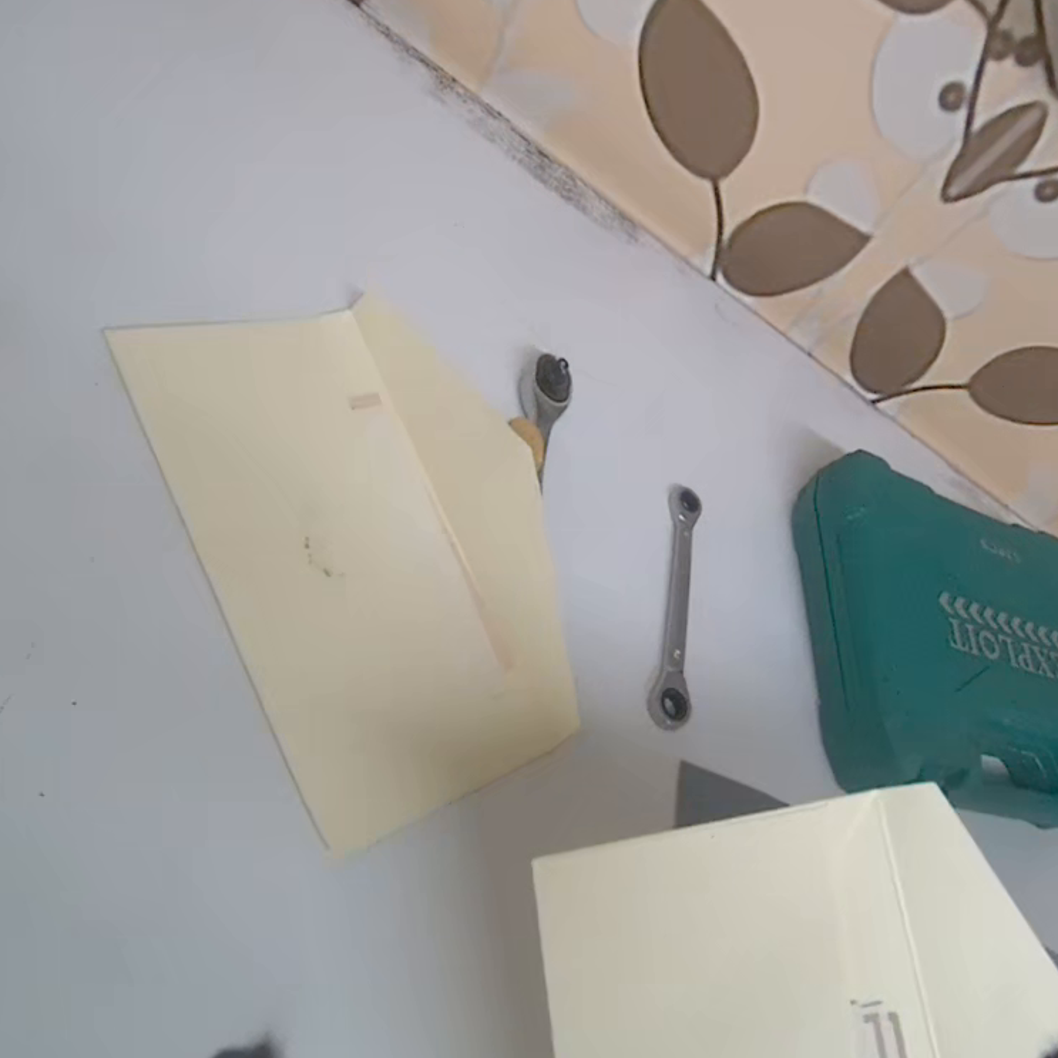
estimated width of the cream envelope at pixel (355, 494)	15.8 centimetres
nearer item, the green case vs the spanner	The spanner
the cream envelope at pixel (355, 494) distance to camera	42.3 centimetres
